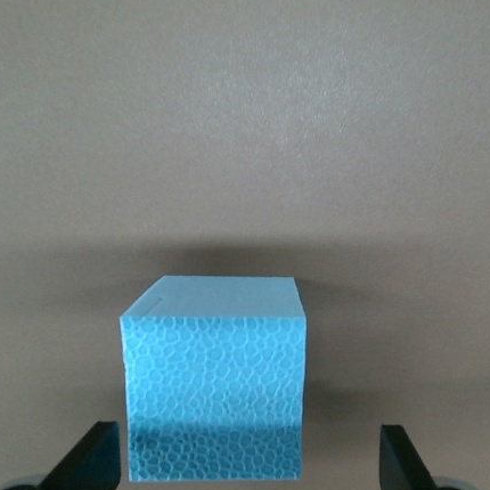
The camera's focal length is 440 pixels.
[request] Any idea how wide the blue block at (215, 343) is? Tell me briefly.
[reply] About 5.7 centimeters.
